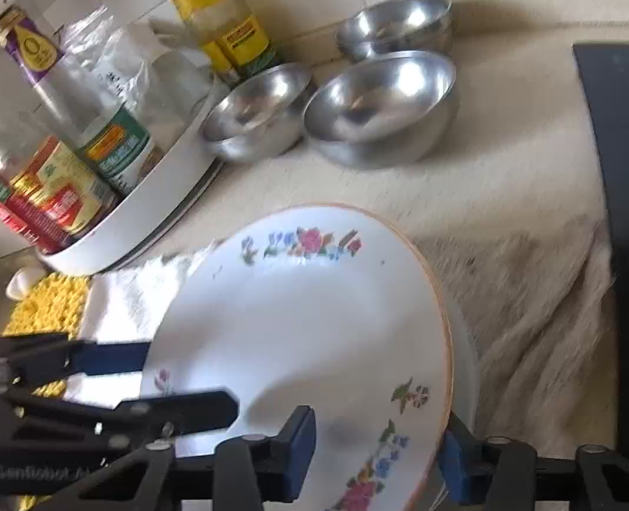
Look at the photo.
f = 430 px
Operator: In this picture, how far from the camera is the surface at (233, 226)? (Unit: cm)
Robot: 36.5 cm
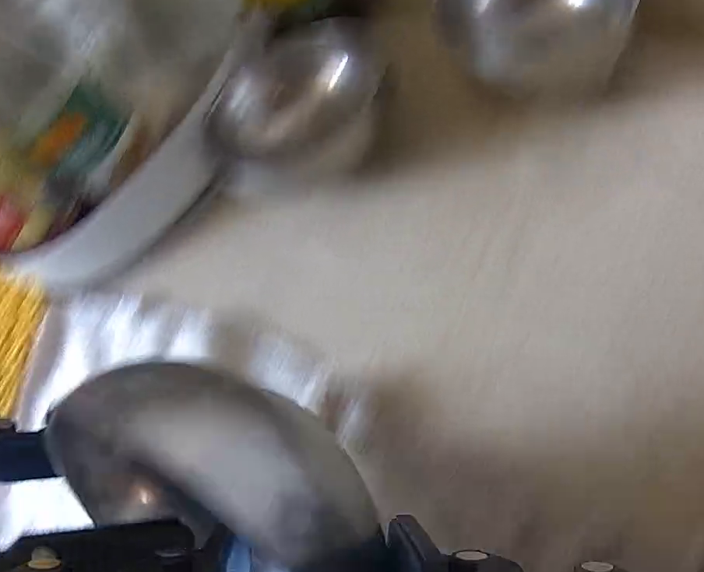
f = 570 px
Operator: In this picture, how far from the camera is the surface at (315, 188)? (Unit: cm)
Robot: 34.3 cm
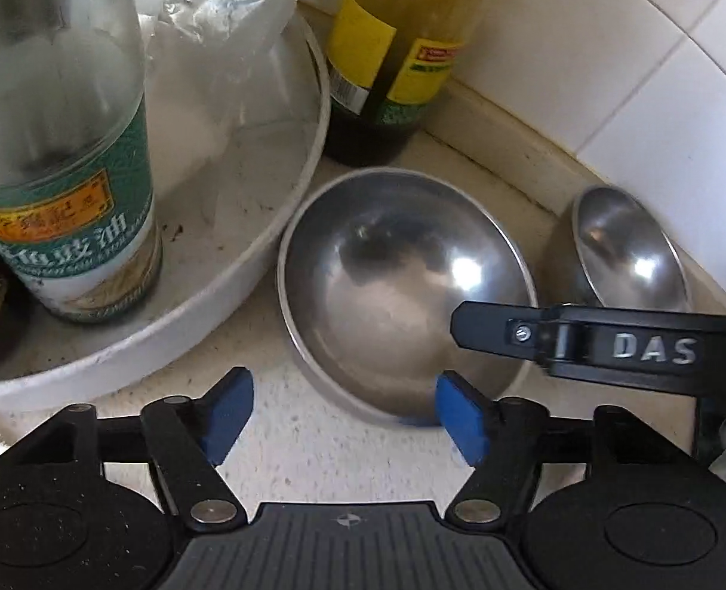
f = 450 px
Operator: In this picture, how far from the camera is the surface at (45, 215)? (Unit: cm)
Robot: 9.5 cm
